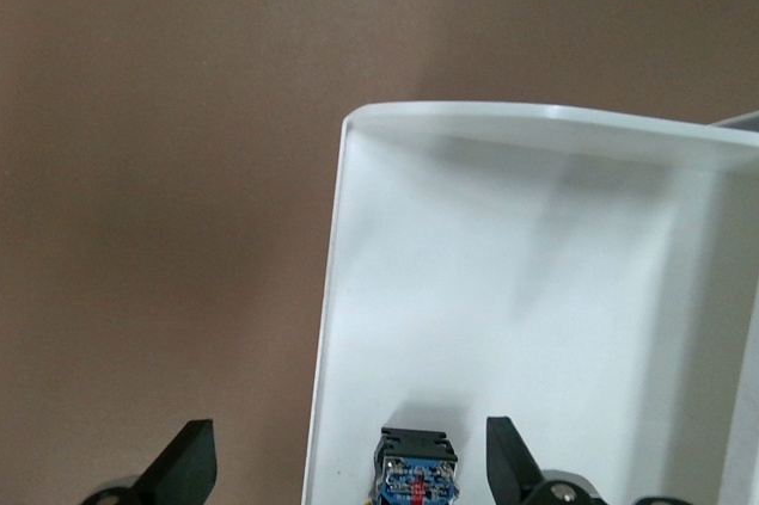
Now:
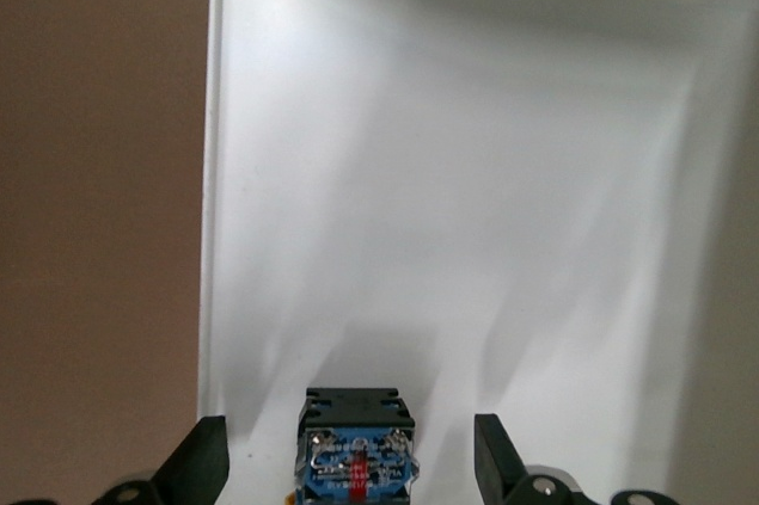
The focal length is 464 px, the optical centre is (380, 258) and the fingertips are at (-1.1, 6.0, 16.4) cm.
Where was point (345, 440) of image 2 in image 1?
[410, 466]
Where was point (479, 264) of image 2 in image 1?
[509, 348]
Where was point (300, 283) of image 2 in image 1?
[382, 354]
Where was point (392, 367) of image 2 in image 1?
[442, 418]
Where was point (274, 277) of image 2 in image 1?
[365, 348]
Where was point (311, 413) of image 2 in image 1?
[387, 446]
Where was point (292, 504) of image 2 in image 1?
out of view
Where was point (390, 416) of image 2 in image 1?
[440, 452]
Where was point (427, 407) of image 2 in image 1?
[466, 448]
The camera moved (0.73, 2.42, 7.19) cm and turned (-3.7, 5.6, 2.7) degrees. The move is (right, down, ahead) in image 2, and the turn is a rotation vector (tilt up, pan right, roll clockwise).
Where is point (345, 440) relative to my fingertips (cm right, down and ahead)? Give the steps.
Same point in image 1: (410, 466)
Lens distortion: small
With the camera's turn undone = (410, 466) rotated by (3.7, -5.6, -2.7) degrees = (373, 430)
Parallax in x = 373 - 345 = 28 px
Pixels from centre = 373 - 380 = -7 px
Depth = (focal length × move right - pixels from centre × move ahead) / parallax = (464 × 0.73 - (-7) × 7.19) / 28 = (338.72 - (-50.33)) / 28 = 389.05 / 28 = 13.9 cm
Right of the camera = (x - centre x) × depth / focal length = (345 - 380) × 13.9 / 464 = -1.0 cm
Down from the camera = (y - centre y) × depth / focal length = (440 - 258) × 13.9 / 464 = 5.5 cm
From the fingertips = (right, down, depth) - fingertips = (-1.0, 5.5, 13.9) - (-1.1, 6.0, 16.4) = (0.1, -0.5, -2.5) cm
Between the fingers? yes
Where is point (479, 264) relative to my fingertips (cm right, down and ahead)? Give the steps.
Same point in image 1: (509, 348)
Lens distortion: small
With the camera's turn undone = (509, 348) rotated by (3.7, -5.6, -2.7) degrees = (464, 311)
Parallax in y = 311 - 264 = 47 px
Pixels from centre = 311 - 258 = 53 px
Depth = (focal length × move down - pixels from centre × move ahead) / parallax = (464 × 2.42 - 53 × 7.19) / 47 = (1122.88 - 381.07) / 47 = 741.81 / 47 = 15.8 cm
Right of the camera = (x - centre x) × depth / focal length = (479 - 380) × 15.8 / 464 = 3.4 cm
Down from the camera = (y - centre y) × depth / focal length = (264 - 258) × 15.8 / 464 = 0.2 cm
From the fingertips = (right, down, depth) - fingertips = (3.4, 0.2, 15.8) - (-1.1, 6.0, 16.4) = (4.5, -5.8, -0.6) cm
Between the fingers? no
